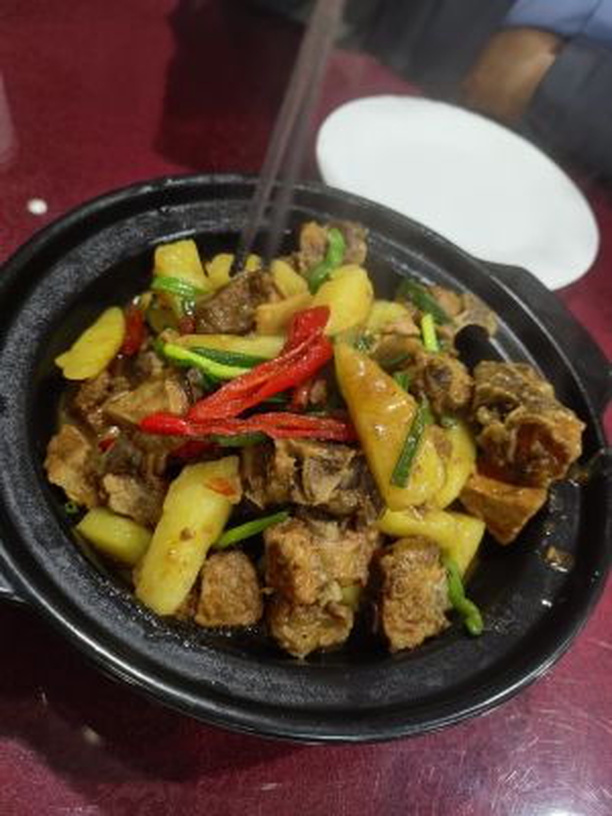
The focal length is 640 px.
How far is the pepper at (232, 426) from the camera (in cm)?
25.9
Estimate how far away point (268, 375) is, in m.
0.271
